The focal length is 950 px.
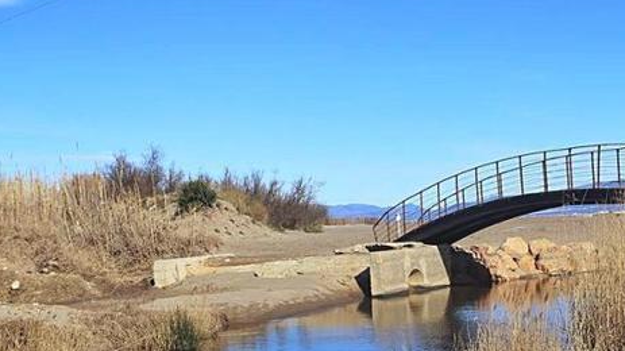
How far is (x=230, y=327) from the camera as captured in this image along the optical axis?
24.5 m

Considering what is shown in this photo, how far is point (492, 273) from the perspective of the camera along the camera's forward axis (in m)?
36.9

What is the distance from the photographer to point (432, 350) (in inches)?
727

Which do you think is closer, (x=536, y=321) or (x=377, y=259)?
(x=536, y=321)

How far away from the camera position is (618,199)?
69.8 feet

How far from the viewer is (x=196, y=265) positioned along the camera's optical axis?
3122 cm

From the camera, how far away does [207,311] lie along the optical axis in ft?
74.6

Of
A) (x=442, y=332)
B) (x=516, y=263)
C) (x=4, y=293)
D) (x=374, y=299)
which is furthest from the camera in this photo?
(x=516, y=263)

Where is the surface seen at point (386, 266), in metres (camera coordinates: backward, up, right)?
(-32.92, -3.19, 2.60)

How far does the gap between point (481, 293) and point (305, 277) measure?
6155 millimetres

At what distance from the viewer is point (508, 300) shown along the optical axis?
2728 cm

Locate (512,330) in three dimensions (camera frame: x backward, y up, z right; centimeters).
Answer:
(-1157, -193, 249)

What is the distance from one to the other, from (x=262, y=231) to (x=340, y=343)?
26.7 m

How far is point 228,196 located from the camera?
5105 centimetres

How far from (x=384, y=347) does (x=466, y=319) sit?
5.14 meters

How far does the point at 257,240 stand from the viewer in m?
43.3

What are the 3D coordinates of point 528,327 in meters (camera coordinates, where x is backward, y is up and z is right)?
(-11.85, -1.94, 2.76)

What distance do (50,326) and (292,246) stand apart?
2258 cm

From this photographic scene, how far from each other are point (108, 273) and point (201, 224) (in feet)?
41.7

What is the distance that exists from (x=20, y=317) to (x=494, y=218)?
64.8 ft

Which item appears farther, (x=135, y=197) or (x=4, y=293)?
(x=135, y=197)

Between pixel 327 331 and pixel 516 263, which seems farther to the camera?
pixel 516 263

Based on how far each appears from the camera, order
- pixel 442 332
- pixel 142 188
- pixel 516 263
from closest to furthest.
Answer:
1. pixel 442 332
2. pixel 516 263
3. pixel 142 188
